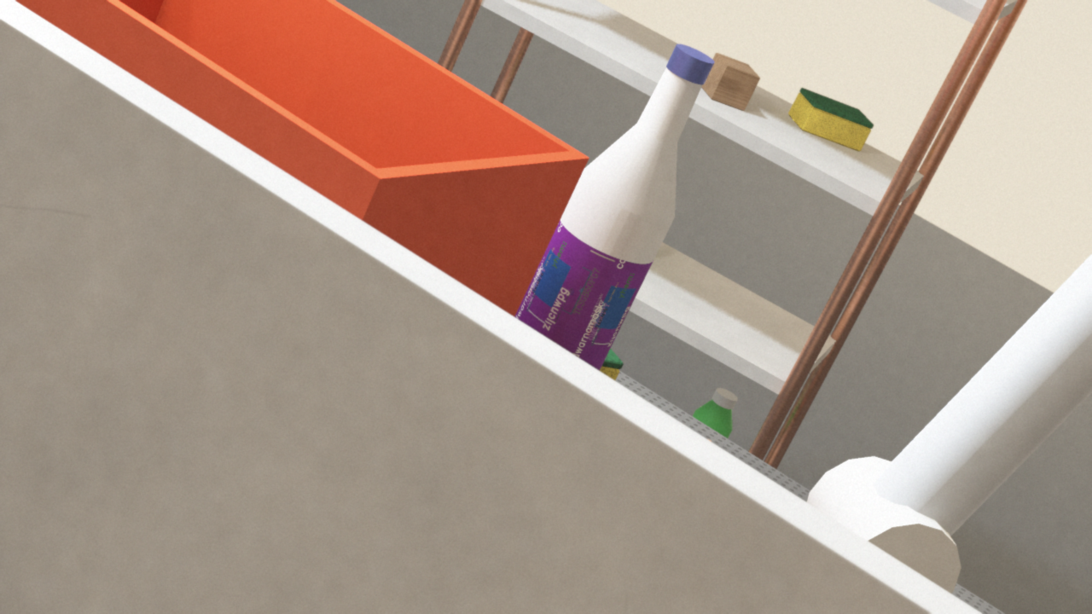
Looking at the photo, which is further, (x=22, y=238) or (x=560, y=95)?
(x=560, y=95)

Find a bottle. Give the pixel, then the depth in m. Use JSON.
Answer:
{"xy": [615, 223], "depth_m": 1.462}

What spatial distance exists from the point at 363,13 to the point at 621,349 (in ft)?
5.537

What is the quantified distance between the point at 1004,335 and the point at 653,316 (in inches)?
106.87

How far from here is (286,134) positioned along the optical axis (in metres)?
1.210

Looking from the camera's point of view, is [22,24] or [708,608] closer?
[708,608]

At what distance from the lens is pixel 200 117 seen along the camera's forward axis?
1.239 metres

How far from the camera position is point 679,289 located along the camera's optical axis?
253.3 centimetres

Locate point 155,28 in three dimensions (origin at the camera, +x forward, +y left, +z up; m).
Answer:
(1.255, 0.238, 0.170)

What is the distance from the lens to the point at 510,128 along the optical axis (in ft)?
4.669

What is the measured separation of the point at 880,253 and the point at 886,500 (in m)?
1.329

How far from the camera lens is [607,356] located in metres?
1.610

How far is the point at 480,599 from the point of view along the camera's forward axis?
2.023ft

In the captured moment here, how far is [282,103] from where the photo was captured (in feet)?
4.966

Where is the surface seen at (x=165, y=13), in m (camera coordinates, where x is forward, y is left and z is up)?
(1.557, 0.288, 0.223)

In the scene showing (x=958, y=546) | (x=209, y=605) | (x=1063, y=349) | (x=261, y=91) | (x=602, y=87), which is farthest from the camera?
(x=602, y=87)

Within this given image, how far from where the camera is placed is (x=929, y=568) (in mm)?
1268

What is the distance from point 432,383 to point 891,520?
27.38 inches
